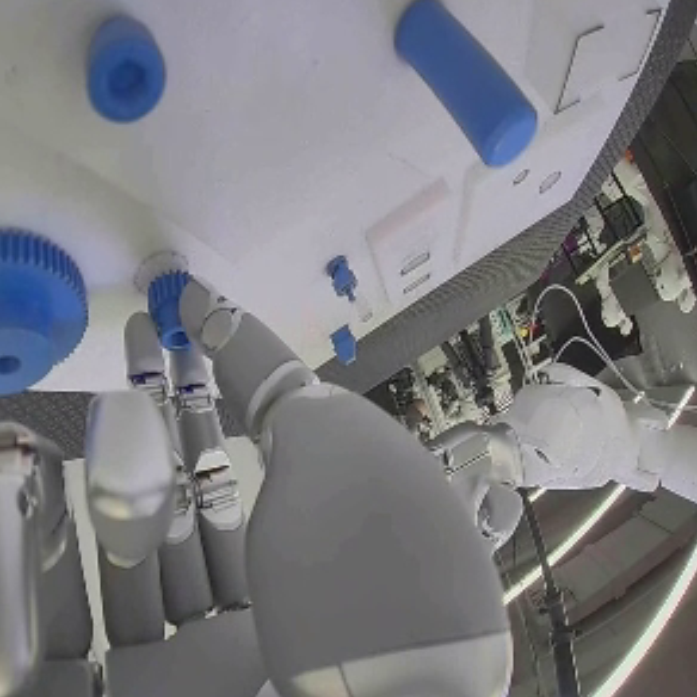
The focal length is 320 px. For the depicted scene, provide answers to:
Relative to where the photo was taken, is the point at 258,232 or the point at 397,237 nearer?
the point at 258,232

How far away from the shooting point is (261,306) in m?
0.181

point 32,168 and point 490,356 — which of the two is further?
point 490,356

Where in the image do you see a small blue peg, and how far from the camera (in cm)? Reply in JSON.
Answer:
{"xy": [168, 290], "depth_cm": 10.8}

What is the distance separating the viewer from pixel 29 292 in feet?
0.209

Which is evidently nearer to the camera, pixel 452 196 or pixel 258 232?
pixel 258 232

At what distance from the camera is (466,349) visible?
894mm

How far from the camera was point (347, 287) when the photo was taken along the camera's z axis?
0.183 m

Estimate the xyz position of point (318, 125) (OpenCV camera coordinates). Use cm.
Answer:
(-0.7, -5.7, 9.6)

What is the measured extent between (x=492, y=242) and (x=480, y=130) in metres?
0.248

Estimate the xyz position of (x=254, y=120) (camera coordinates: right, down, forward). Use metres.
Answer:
(-0.024, -0.053, 0.083)

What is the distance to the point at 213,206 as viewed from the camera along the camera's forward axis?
0.099m

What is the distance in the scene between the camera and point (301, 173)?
0.112 m

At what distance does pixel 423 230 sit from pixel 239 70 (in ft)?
0.501

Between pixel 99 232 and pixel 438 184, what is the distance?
15.9 centimetres

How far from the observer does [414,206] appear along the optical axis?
0.177 metres

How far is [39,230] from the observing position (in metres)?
0.063

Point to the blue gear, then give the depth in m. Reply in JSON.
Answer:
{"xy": [3, 306], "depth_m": 0.056}

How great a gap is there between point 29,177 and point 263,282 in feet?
0.381
